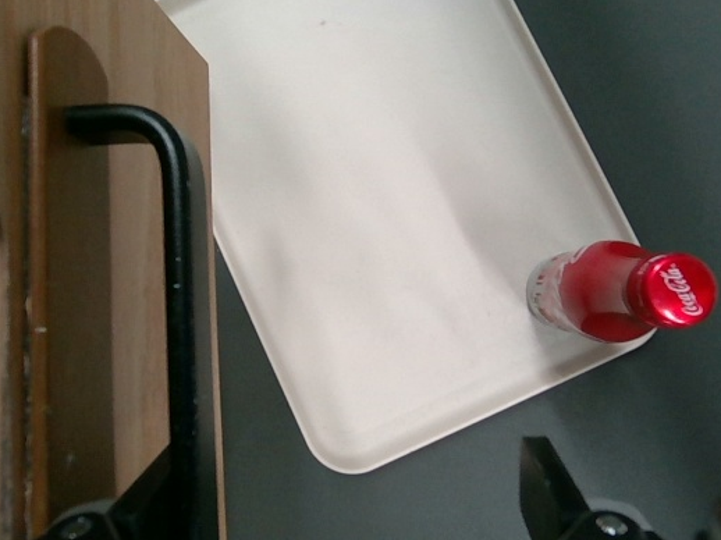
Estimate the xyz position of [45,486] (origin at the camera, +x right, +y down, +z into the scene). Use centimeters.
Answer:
(-7.1, 4.9, 12.5)

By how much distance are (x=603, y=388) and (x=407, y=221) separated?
184 mm

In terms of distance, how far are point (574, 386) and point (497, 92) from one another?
0.723 ft

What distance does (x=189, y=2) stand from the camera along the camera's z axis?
416mm

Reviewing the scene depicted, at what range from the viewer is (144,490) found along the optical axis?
4.55 inches

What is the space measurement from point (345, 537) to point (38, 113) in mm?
351

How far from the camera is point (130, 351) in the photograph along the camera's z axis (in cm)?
17.0

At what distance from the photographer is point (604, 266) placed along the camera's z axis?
24.3 cm

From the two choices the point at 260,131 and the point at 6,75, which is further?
the point at 260,131

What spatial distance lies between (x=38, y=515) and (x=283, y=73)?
349mm

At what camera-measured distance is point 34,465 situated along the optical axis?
0.12 m

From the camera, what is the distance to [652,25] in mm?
377

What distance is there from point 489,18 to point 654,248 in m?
0.21

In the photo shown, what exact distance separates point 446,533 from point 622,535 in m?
0.32

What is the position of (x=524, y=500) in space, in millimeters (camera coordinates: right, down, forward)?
(41, 57, 132)

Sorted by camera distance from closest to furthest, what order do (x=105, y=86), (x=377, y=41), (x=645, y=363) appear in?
(x=105, y=86), (x=645, y=363), (x=377, y=41)

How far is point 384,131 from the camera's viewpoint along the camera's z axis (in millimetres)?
396

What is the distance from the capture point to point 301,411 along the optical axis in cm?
39.5

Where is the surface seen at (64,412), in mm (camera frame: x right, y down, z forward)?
(-72, 35, 134)

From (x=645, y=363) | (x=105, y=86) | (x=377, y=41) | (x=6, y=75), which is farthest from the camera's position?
(x=377, y=41)

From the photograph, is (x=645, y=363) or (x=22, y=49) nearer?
(x=22, y=49)

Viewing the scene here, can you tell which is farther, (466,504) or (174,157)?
(466,504)

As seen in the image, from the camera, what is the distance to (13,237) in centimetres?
12.8
